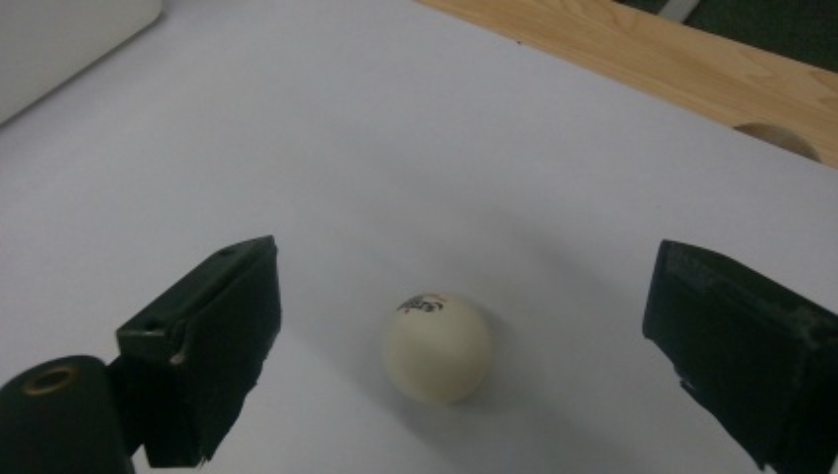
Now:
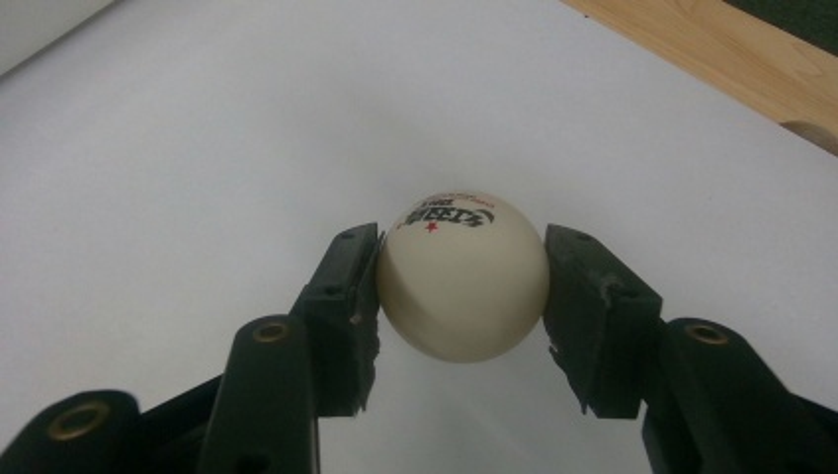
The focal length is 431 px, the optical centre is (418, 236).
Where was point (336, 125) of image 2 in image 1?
[270, 168]
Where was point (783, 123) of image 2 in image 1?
[738, 127]
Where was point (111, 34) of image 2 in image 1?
[67, 105]
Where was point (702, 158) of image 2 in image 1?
[647, 167]
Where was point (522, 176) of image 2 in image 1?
[456, 201]
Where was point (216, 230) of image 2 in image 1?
[145, 279]
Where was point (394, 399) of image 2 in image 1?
[315, 448]
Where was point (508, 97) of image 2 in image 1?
[442, 126]
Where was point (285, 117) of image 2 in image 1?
[221, 165]
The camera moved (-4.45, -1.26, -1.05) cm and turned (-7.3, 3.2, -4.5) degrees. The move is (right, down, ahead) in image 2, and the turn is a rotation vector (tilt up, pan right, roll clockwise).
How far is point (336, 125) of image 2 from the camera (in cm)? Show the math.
Same point in image 1: (270, 168)
Lens distortion: small
Corrected for the turn = (270, 168) rotated by (7.3, -3.2, 4.5) degrees = (246, 95)
Disparity in x = 246 - 336 = -90 px
Pixels from centre = 246 - 418 = -172 px
Depth = (focal length * move right - pixels from centre * move ahead) / disparity = (431 * (-4.45) - (-172) * (-1.05)) / (-90) = (-1917.95 - 180.6) / (-90) = -2098.55 / (-90) = 23.3 cm
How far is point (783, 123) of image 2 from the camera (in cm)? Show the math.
Same point in image 1: (738, 127)
Lens distortion: small
Corrected for the turn = (738, 127) rotated by (7.3, -3.2, 4.5) degrees = (722, 97)
Disparity in x = 722 - 783 = -61 px
Pixels from centre = 722 - 418 = 304 px
Depth = (focal length * move right - pixels from centre * move ahead) / disparity = (431 * (-4.45) - 304 * (-1.05)) / (-61) = (-1917.95 - (-319.2)) / (-61) = -1598.75 / (-61) = 26.2 cm
